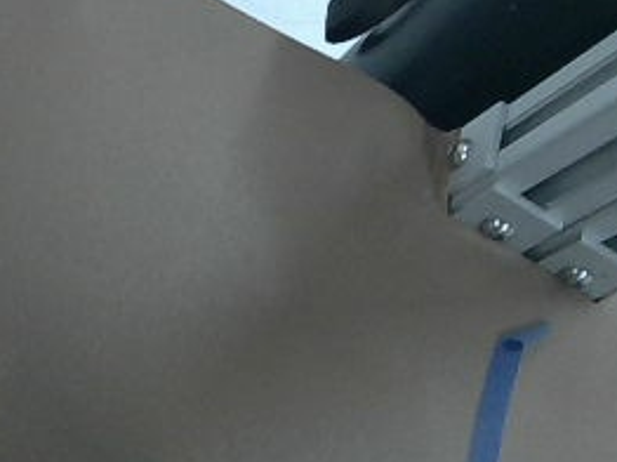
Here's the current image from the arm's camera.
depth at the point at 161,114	30.5 cm.
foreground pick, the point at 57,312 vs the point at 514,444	The point at 57,312.
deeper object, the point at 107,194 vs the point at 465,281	The point at 465,281.
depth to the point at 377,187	33.6 cm.
